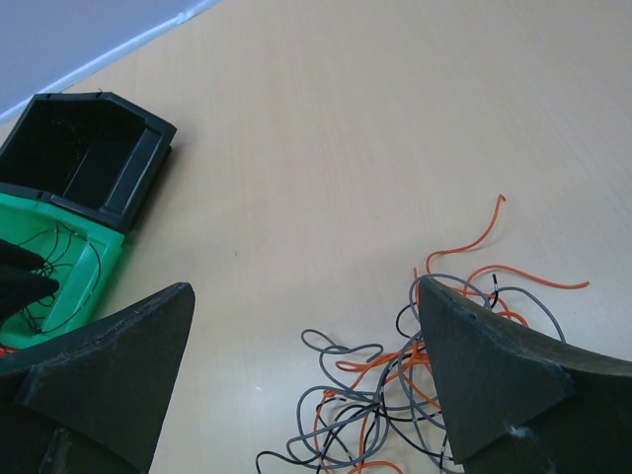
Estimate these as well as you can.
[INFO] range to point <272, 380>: 28.6cm
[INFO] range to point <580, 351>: 8.0cm
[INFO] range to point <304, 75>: 39.3cm
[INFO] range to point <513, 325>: 9.6cm
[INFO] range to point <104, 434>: 8.7cm
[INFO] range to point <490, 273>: 25.4cm
